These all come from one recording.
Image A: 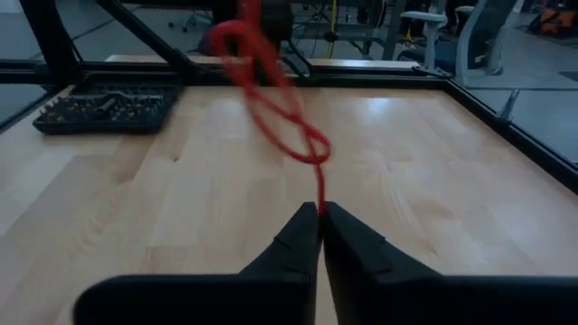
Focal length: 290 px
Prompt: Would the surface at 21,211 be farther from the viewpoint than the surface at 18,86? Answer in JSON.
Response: {"answer": false}

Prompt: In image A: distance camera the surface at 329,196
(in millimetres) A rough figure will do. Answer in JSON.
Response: {"answer_mm": 320}

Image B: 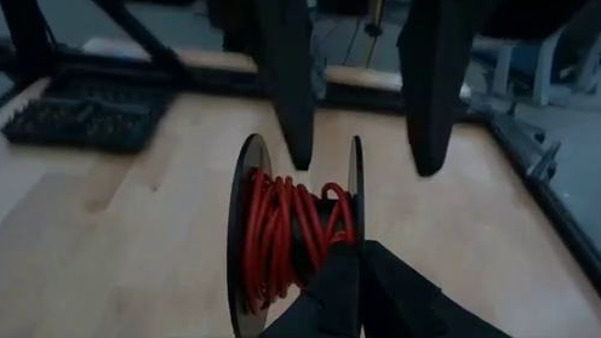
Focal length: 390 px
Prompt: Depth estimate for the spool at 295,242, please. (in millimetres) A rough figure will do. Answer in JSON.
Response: {"answer_mm": 118}

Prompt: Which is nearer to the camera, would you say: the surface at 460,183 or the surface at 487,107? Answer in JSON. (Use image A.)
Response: {"answer": "surface at 460,183"}

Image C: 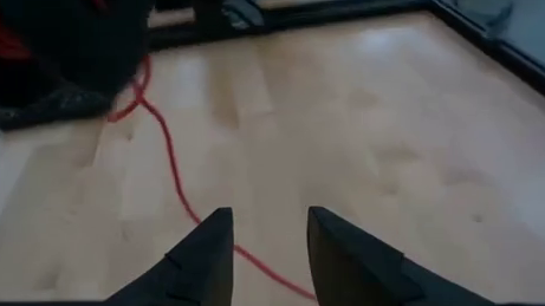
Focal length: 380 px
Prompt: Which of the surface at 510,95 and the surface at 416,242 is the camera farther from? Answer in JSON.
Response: {"answer": "surface at 510,95"}

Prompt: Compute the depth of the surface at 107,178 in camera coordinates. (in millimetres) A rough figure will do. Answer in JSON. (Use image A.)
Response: {"answer_mm": 324}

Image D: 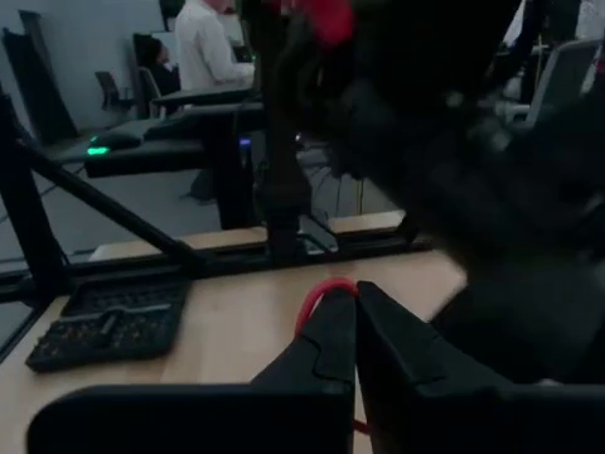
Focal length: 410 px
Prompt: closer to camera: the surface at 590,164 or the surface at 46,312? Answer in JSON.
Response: {"answer": "surface at 590,164"}

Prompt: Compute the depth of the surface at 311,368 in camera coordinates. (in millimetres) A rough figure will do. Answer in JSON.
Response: {"answer_mm": 62}

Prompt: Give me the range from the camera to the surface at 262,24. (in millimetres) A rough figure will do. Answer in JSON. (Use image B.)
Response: {"answer_mm": 114}

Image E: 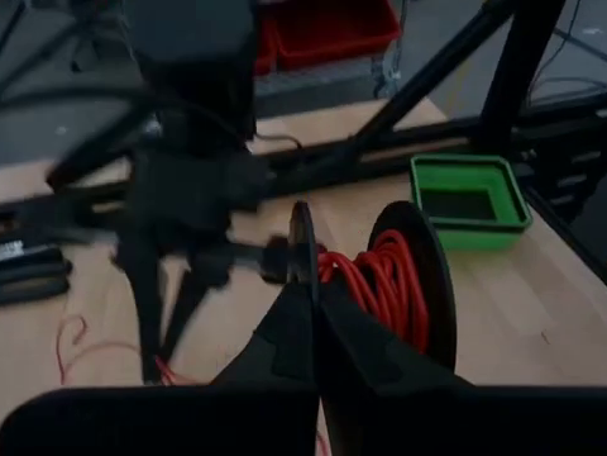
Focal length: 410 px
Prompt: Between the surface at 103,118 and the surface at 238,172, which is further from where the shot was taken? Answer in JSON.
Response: {"answer": "surface at 103,118"}

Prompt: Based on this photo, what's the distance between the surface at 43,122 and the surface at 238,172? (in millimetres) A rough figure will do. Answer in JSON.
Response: {"answer_mm": 2379}

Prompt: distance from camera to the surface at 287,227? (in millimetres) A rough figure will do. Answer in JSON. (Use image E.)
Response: {"answer_mm": 497}

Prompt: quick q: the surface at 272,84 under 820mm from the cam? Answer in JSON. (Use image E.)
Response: {"answer": false}

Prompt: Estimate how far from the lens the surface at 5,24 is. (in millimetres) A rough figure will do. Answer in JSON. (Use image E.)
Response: {"answer_mm": 3061}

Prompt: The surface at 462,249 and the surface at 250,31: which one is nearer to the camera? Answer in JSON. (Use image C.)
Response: {"answer": "surface at 462,249"}

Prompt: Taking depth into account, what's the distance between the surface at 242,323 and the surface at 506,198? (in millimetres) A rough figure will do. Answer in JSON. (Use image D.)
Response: {"answer_mm": 427}

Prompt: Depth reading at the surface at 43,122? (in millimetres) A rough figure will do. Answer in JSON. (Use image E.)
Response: {"answer_mm": 2099}

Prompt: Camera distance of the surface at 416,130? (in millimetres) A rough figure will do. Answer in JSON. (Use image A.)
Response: {"answer_mm": 452}

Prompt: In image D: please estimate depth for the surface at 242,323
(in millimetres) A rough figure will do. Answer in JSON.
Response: {"answer_mm": 527}

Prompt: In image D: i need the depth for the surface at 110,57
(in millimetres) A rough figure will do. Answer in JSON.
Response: {"answer_mm": 4713}

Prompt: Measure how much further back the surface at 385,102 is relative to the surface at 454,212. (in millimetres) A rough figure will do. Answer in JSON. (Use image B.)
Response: {"answer_mm": 196}

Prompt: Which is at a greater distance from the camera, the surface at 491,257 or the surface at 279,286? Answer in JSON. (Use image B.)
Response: {"answer": "surface at 491,257"}

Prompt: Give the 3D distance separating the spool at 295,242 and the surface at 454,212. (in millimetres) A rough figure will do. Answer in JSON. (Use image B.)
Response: {"answer_mm": 401}

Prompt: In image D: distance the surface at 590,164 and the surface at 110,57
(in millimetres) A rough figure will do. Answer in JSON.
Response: {"answer_mm": 5460}

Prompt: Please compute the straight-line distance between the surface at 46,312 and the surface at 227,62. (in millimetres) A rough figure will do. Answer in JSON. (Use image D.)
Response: {"answer_mm": 1711}

